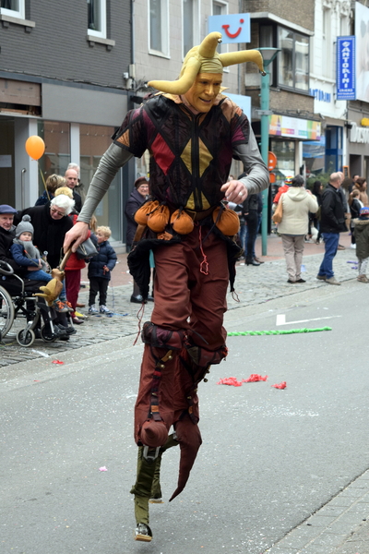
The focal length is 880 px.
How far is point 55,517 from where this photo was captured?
13.8ft

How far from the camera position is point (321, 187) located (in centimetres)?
2692

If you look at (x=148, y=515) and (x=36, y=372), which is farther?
(x=36, y=372)

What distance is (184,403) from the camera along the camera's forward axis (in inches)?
159

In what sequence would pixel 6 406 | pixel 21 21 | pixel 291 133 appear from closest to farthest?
pixel 6 406 → pixel 21 21 → pixel 291 133

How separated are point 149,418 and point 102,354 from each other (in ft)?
17.0

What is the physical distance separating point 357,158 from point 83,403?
1315 inches

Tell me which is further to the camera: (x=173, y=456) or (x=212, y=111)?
(x=173, y=456)

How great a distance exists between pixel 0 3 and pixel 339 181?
710cm

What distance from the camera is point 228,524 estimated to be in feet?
13.4

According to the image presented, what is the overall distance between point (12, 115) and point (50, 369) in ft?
32.5

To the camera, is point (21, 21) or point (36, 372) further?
point (21, 21)

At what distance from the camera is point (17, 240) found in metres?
9.28

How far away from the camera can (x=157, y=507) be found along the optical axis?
14.3 ft

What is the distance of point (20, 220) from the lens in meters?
10.3

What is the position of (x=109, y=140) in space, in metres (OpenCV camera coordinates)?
(-1.69, -3.05, 19.66)

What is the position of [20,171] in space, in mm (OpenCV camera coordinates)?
(-3256, -2101, 17438)

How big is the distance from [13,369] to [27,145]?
6158 mm

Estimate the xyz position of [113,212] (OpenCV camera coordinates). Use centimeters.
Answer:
(-171, -153, 2097)

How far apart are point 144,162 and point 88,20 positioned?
13.2 ft

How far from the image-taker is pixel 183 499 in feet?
14.5

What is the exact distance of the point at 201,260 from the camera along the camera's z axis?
3.93 meters

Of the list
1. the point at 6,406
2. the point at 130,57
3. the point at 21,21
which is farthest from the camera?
the point at 130,57
